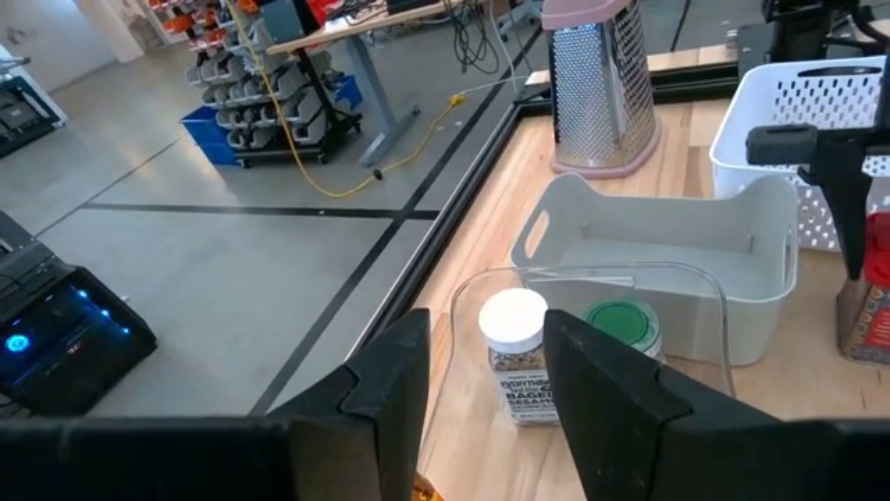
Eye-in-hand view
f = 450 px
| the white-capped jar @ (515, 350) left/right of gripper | Right. |
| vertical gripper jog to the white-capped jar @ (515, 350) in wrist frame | Down 9.5cm. |
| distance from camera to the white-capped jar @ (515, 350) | 27.8cm. |
